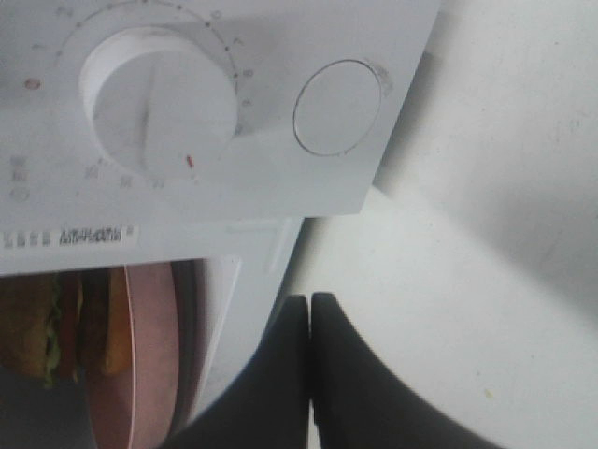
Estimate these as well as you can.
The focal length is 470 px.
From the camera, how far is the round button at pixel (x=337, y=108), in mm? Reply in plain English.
The round button at pixel (x=337, y=108) is at a depth of 158 mm.
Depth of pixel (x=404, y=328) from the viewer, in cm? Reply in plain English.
Looking through the camera, pixel (x=404, y=328) is about 18.2 cm away.
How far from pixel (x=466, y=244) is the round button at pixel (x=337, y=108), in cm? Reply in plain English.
The segment joining the round button at pixel (x=337, y=108) and pixel (x=466, y=244) has a length of 6.4 cm.
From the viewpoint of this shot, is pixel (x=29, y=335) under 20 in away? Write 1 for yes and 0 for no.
1
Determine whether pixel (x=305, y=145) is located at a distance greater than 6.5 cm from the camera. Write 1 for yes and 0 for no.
1
